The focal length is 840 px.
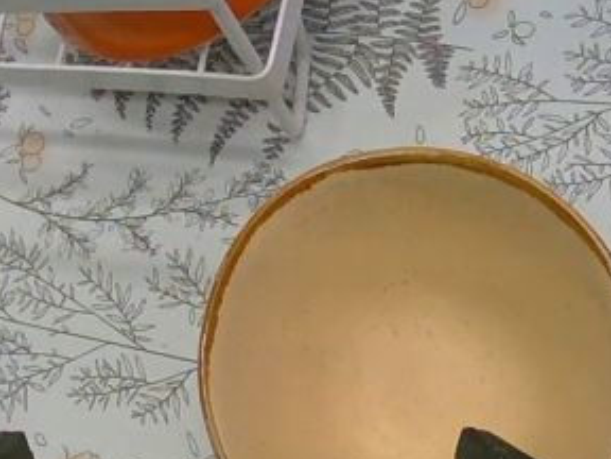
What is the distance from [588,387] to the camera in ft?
0.692

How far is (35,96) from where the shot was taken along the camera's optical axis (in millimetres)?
340

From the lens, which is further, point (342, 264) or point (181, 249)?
point (181, 249)

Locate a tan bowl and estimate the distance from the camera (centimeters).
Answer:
[419, 366], 25.4 centimeters

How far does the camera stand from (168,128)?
32.0 centimetres

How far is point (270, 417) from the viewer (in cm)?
22.4

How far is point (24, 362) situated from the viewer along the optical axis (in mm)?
307

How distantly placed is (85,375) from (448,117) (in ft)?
0.517

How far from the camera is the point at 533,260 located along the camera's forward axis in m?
0.222

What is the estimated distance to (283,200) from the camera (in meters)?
0.230

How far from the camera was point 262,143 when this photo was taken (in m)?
0.309

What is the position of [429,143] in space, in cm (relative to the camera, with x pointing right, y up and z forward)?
(4.2, 2.8, 29.3)

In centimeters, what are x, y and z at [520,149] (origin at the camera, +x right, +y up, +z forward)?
(7.0, 2.5, 28.5)

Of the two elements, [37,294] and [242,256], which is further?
[37,294]

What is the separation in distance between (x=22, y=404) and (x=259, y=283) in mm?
130

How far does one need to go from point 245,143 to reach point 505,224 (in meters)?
0.119

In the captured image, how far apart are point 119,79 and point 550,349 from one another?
154 mm

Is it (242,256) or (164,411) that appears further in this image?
(164,411)
